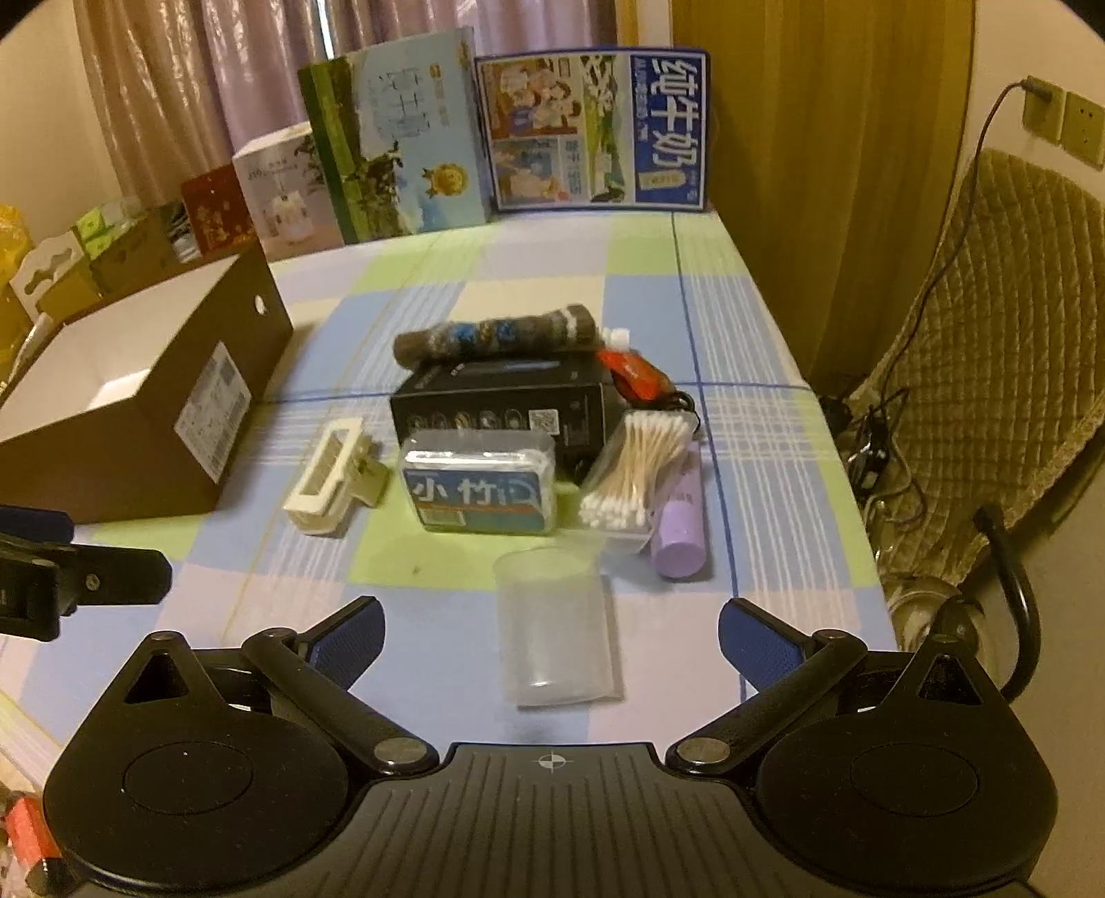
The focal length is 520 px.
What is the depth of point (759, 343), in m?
0.402
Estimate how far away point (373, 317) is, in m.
0.487
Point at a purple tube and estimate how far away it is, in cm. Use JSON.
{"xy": [677, 543], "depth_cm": 25.4}
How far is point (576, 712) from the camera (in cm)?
22.9
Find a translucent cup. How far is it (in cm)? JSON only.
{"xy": [554, 637], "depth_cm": 25.4}
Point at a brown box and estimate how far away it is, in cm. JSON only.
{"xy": [124, 419], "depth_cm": 26.2}
